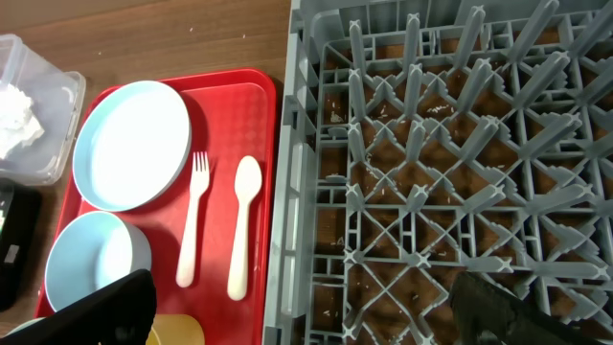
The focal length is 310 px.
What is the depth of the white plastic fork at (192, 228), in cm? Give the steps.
Actual size ~ 15.8 cm
Edges: (184, 287), (203, 153)
Apparent size = sqrt((203 - 184)**2 + (287 - 153)**2) = 135 px
Distance from the camera = focal length * actual size / apparent size = 310 * 15.8 / 135 = 36.3 cm
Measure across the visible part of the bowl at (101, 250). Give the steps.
Actual size ~ 11.1 cm
Edges: (45, 274), (139, 231)
Apparent size = sqrt((139 - 45)**2 + (274 - 231)**2) = 103 px
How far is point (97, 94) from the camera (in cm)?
48.1
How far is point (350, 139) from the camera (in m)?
0.291
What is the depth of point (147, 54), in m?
0.478
